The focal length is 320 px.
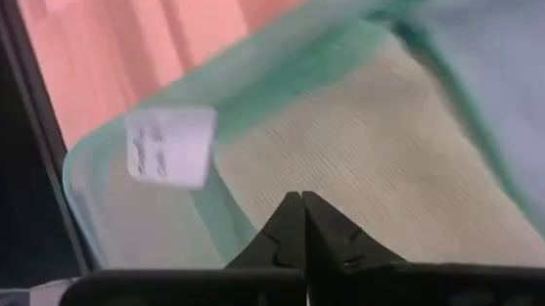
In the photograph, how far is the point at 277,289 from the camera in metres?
0.035

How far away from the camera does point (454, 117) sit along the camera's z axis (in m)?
0.150

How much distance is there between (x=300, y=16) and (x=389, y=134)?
74mm

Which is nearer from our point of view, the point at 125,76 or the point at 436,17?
the point at 436,17

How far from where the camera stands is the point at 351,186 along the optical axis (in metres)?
0.162

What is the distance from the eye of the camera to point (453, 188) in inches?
5.98

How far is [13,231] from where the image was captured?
0.226 metres

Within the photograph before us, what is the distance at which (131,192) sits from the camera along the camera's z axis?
0.198 meters

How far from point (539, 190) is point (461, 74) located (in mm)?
63

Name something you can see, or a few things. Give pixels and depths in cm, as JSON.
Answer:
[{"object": "pale sage towel", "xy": [393, 156], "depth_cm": 15.7}, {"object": "white label", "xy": [170, 146], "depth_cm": 18.5}]

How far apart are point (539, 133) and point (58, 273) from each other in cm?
29.7

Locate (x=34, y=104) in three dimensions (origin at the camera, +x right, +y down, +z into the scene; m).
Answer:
(-0.159, -0.033, 0.207)

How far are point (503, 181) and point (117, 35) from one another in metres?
0.220

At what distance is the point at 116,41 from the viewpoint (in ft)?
0.615

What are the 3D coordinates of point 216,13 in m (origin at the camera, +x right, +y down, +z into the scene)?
(-0.030, -0.076, 0.171)

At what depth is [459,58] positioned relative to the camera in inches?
5.76

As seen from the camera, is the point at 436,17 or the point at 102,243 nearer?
the point at 436,17

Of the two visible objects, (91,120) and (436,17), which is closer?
(436,17)
